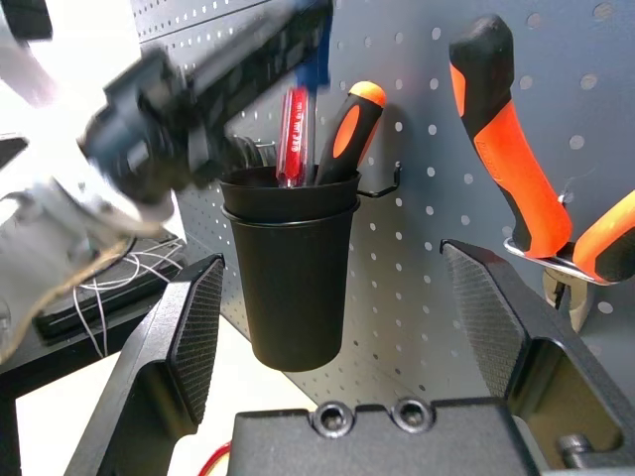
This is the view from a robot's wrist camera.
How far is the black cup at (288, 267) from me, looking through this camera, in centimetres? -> 21.9
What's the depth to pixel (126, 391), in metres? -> 0.075
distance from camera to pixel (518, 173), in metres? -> 0.130
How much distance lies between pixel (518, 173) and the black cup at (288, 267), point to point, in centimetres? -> 12.7
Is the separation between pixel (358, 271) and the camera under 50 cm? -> Yes
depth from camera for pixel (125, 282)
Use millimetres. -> 849
